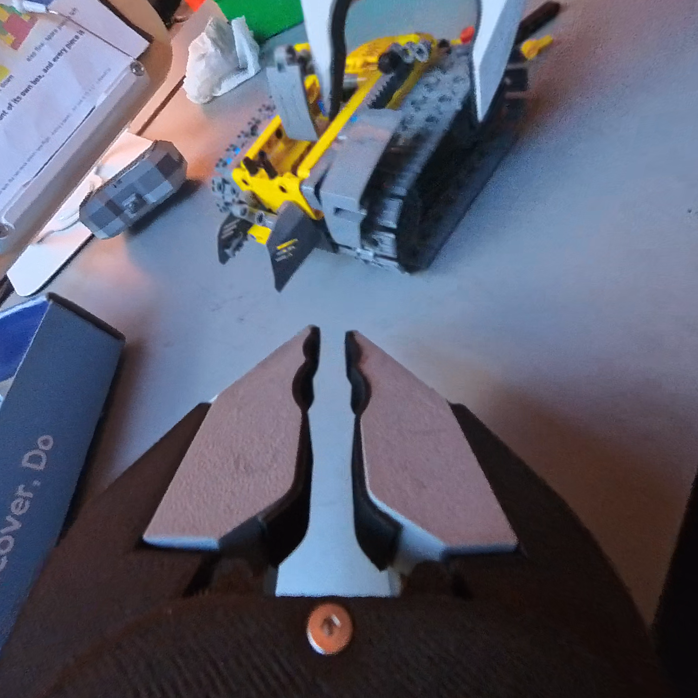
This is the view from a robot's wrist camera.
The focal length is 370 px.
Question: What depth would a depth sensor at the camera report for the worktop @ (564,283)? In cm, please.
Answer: 16.9cm

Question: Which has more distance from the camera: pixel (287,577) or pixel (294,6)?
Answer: pixel (294,6)

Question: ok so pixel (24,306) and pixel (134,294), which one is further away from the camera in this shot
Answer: pixel (134,294)

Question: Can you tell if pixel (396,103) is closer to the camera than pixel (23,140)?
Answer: yes

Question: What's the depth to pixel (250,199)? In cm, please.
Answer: 20.1cm

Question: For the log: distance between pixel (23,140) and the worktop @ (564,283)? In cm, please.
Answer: 41.3cm

